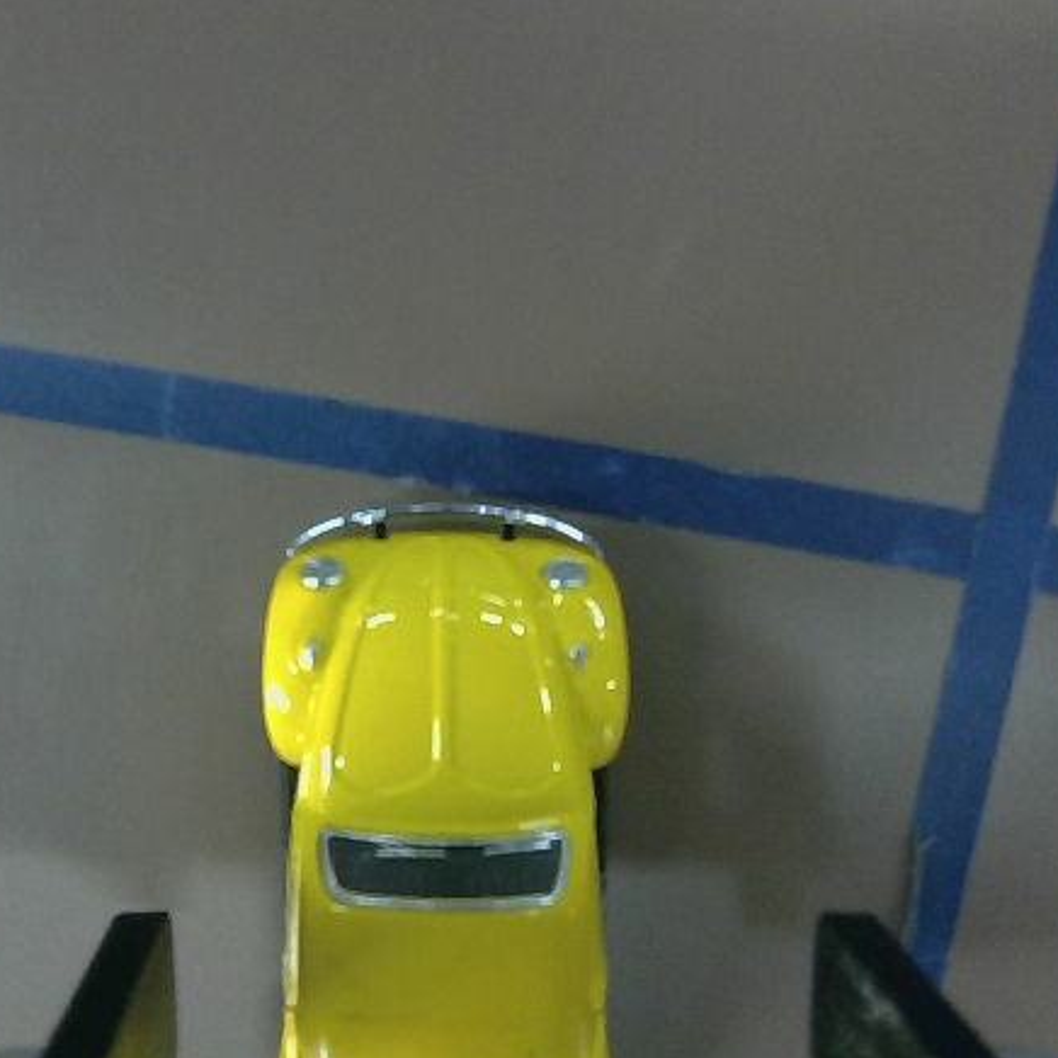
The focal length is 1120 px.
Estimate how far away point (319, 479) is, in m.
0.165
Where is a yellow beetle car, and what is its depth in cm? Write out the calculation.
Location: (445, 641)
Endpoints: (292, 812), (595, 812)
Apparent size = 595 - 292 = 303 px
Physical size ≈ 3.7 cm
Depth = focal length · physical size / apparent size = 1120 · 3.7 / 303 = 13.7 cm
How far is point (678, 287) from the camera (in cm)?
16.0
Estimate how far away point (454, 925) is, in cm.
13.2
